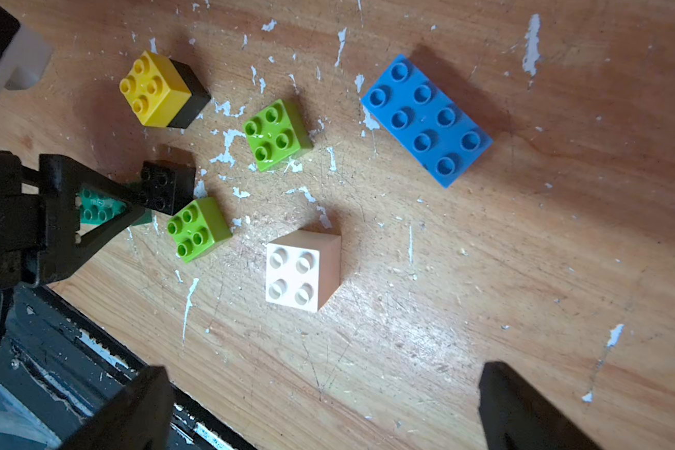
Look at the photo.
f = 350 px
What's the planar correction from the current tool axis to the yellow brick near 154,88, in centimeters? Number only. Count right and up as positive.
(-10.8, 4.1)
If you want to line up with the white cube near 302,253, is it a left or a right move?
left
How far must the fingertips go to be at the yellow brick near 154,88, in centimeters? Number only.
19.5
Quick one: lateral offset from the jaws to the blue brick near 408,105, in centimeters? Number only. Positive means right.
4.2
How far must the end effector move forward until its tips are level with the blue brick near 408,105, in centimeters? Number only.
11.7
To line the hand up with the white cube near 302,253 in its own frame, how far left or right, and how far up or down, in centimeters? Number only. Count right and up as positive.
(-1.4, -2.8)
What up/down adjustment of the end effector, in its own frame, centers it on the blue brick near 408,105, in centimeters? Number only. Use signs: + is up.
4.2
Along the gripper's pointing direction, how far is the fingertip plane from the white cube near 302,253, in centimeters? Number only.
9.2
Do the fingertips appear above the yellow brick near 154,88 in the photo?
no
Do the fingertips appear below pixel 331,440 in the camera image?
no
